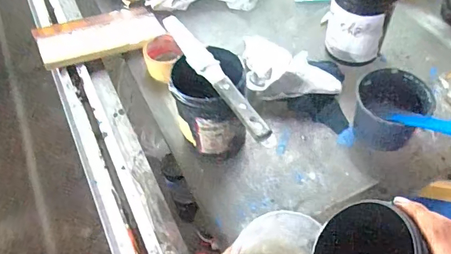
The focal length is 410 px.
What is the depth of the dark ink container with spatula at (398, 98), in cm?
66.1
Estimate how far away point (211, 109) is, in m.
0.578
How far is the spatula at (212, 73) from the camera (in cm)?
55.6
